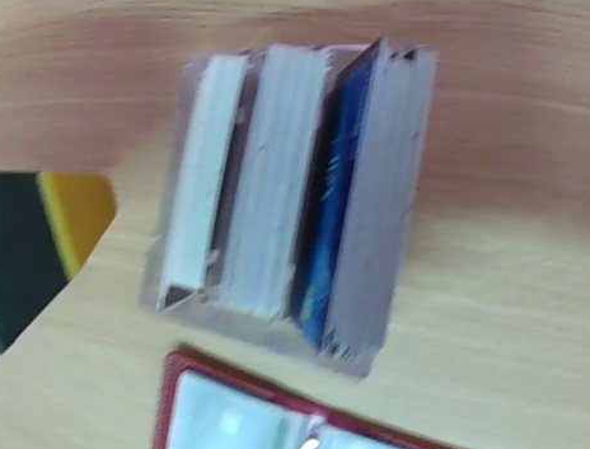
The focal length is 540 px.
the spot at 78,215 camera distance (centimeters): 16.5
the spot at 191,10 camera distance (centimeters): 26.7
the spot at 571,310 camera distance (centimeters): 18.7
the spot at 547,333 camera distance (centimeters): 19.0
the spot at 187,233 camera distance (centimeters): 18.7
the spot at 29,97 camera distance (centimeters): 31.4
